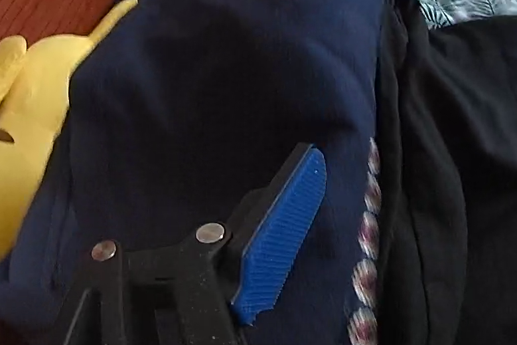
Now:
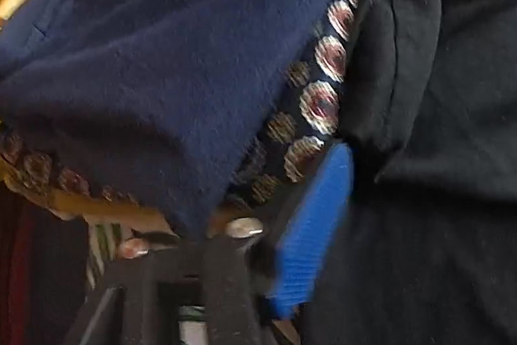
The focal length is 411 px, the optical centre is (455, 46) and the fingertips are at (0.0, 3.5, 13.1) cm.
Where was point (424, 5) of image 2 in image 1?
[449, 227]
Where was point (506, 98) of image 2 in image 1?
out of view
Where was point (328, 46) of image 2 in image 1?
[358, 322]
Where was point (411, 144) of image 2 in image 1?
out of view
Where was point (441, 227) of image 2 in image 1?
out of view
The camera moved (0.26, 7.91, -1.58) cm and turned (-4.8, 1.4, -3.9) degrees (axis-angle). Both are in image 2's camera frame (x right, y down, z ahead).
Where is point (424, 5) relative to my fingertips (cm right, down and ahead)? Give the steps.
In image 1: (449, 227)
Lens distortion: large, but it mostly cancels out here
With the camera's turn undone = (449, 227) rotated by (4.8, -1.4, 3.9) degrees = (429, 186)
Parallax in y = 186 - 5 = 181 px
Pixels from centre = 186 - 46 = 140 px
Depth = (focal length * move down - pixels from centre * move ahead) / parallax = (411 * 7.91 - 140 * (-1.58)) / 181 = (3251.01 - (-221.2)) / 181 = 3472.21 / 181 = 19.2 cm
Right of the camera = (x - centre x) * depth / focal length = (424 - 455) * 19.2 / 411 = -1.4 cm
Down from the camera = (y - centre y) * depth / focal length = (5 - 46) * 19.2 / 411 = -1.9 cm
Offset = (right, down, depth) - fingertips = (-1.4, -1.9, 19.2) - (0.0, 3.5, 13.1) = (-1.4, -5.4, 6.1) cm
If I closed now, would that point be between the fingertips? no
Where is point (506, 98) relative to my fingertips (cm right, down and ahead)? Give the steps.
In image 1: out of view, so can't triangulate
Depth: about 17.7 cm
Right of the camera = (x - centre x) * depth / focal length = (506 - 455) * 17.7 / 411 = 2.2 cm
Down from the camera = (y - centre y) * depth / focal length = (98 - 46) * 17.7 / 411 = 2.2 cm
Offset = (right, down, depth) - fingertips = (2.2, 2.2, 17.7) - (0.0, 3.5, 13.1) = (2.2, -1.3, 4.6) cm
If I closed now, would that point be between the fingertips? no
